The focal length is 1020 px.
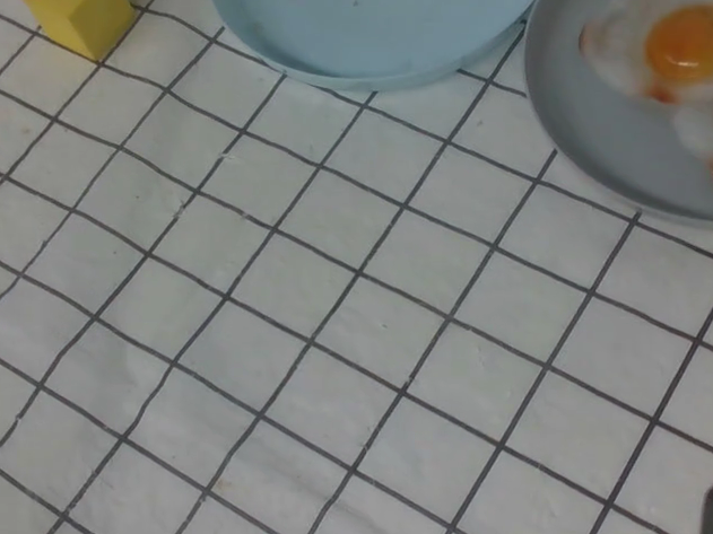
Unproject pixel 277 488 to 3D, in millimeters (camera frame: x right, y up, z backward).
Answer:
(-33, -93, -426)

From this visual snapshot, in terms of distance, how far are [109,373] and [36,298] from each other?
0.193 feet

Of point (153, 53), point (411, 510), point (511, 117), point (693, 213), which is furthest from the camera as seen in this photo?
point (153, 53)

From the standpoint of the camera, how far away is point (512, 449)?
415 mm

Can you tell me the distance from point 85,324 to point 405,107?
0.610 ft

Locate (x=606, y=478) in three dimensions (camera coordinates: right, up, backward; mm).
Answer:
(99, -84, -403)

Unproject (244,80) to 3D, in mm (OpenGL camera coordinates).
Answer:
(-58, 96, -533)

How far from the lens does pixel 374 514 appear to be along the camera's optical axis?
1.354 ft

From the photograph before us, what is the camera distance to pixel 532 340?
437mm

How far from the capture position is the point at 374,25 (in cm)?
53.1

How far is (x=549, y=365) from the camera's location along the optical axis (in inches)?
16.91

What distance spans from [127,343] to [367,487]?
13.5cm

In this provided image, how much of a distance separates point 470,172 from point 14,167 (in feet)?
0.775

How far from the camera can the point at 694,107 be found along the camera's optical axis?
1.532ft

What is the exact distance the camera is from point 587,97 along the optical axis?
1.596 feet

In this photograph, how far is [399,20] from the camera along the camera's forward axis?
52.9 cm

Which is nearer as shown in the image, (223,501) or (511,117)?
(223,501)

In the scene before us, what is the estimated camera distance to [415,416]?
1.410 ft

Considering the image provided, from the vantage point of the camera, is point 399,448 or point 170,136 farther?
point 170,136

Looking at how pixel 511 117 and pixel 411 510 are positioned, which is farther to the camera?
pixel 511 117

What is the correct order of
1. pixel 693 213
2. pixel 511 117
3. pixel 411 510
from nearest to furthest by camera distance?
pixel 411 510 → pixel 693 213 → pixel 511 117

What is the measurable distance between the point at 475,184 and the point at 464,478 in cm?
14.1

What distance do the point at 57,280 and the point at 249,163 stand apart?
0.357 ft
